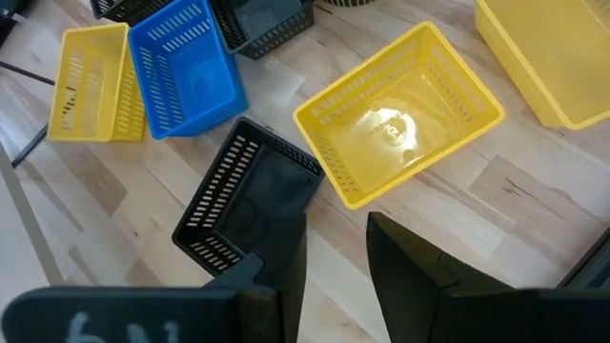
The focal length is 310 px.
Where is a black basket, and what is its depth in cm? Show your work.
Position in the image: (244, 20)
Endpoints: (219, 29), (305, 29)
Apparent span = 305 - 219 = 86 px
Actual span ≈ 10.1 cm
Distance = focal length × actual span / apparent span = 310 × 10.1 / 86 = 36.4 cm
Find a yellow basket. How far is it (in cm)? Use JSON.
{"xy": [410, 106], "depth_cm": 32.9}
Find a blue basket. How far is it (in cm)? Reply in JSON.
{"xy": [193, 96], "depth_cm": 41.0}
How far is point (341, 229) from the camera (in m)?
0.335
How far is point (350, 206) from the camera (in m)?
0.276
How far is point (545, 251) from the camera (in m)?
0.279
